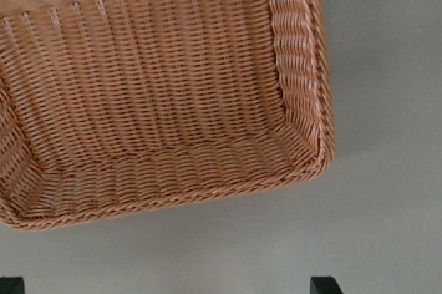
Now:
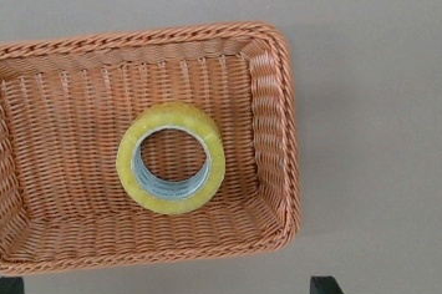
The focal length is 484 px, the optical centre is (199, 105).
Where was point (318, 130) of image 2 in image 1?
[348, 43]
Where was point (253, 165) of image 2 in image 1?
[277, 89]
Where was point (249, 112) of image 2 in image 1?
[269, 32]
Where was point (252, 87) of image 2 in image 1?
[270, 3]
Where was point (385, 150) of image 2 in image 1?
[424, 58]
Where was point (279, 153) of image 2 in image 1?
[307, 76]
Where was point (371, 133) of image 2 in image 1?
[409, 41]
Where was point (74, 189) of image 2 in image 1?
[84, 135]
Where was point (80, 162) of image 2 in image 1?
[86, 106]
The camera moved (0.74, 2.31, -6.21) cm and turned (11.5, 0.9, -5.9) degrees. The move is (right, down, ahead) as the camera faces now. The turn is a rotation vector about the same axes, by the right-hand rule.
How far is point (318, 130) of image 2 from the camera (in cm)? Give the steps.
Same point in image 1: (348, 43)
Lens distortion: small
Without the rotation = (348, 43) rotated by (-11.5, -0.9, 5.9) degrees = (340, 156)
Parallax in y = 156 − 130 = 26 px
Pixels from centre = 156 − 105 = 51 px
Depth = (focal length × move down − pixels from centre × move ahead) ÷ parallax = (484 × 2.31 − 51 × (-6.21)) ÷ 26 = (1118.04 − (-316.71)) ÷ 26 = 1434.75 ÷ 26 = 55.2 cm
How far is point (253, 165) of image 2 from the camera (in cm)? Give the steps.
Same point in image 1: (277, 89)
Lens distortion: small
Without the rotation = (277, 89) rotated by (-11.5, -0.9, 5.9) degrees = (267, 195)
Parallax in y = 195 − 165 = 30 px
Pixels from centre = 195 − 105 = 90 px
Depth = (focal length × move down − pixels from centre × move ahead) ÷ parallax = (484 × 2.31 − 90 × (-6.21)) ÷ 30 = (1118.04 − (-558.9)) ÷ 30 = 1676.94 ÷ 30 = 55.9 cm
